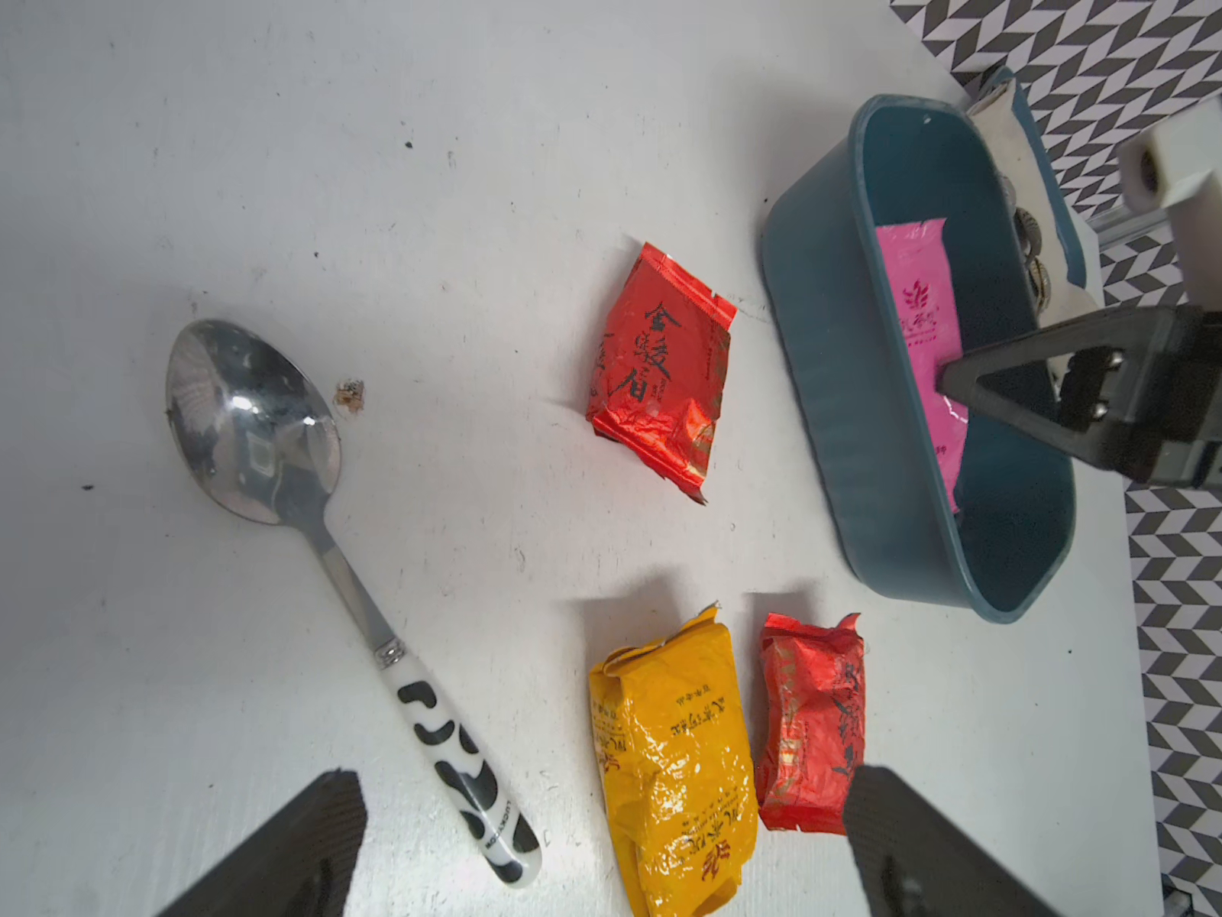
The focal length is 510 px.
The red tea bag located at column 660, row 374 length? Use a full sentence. The longest visible dimension of the red tea bag located at column 660, row 374 is 0.086 metres.
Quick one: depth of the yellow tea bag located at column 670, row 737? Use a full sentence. The distance from the camera to the yellow tea bag located at column 670, row 737 comes out to 0.183 metres.
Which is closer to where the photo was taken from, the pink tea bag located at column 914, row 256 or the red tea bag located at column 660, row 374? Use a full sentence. Between the pink tea bag located at column 914, row 256 and the red tea bag located at column 660, row 374, the one more in the foreground is the red tea bag.
